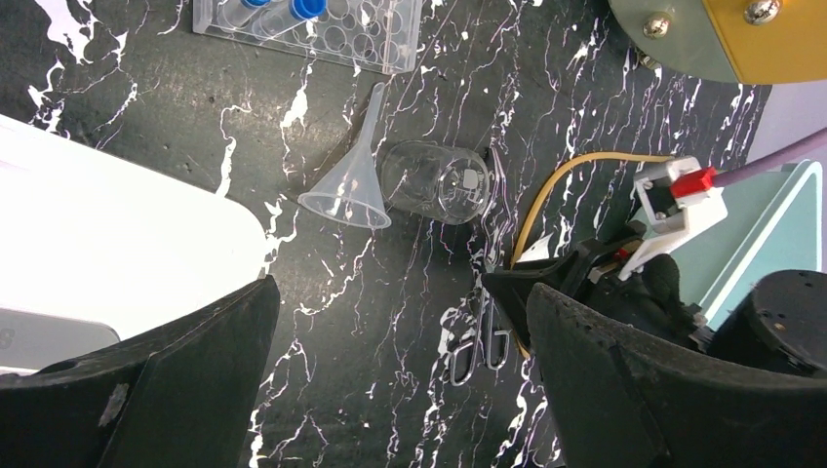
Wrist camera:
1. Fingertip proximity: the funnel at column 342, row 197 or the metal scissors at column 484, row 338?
The funnel
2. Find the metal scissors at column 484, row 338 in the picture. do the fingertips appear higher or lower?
Higher
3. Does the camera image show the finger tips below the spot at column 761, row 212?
Yes
